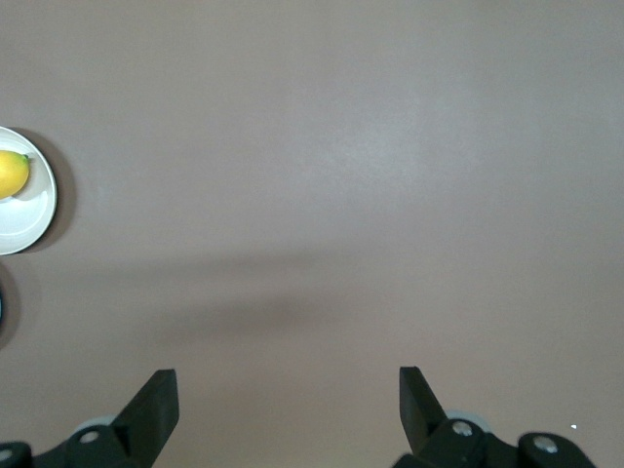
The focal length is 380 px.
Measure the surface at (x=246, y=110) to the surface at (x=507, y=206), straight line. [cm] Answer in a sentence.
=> The direct distance between the surface at (x=246, y=110) and the surface at (x=507, y=206) works out to 42.5 centimetres.
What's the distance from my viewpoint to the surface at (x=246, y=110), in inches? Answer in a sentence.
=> Relative to the camera, the surface at (x=246, y=110) sits at a depth of 22.5 inches.
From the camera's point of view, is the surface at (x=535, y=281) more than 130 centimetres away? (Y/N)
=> N
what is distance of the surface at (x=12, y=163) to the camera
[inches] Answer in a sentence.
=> Looking through the camera, the surface at (x=12, y=163) is about 21.3 inches away.
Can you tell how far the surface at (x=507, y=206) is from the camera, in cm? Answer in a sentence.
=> In camera coordinates, the surface at (x=507, y=206) has a depth of 57.6 centimetres.
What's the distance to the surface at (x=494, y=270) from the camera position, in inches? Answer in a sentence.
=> Seen from the camera, the surface at (x=494, y=270) lies at a depth of 23.1 inches.
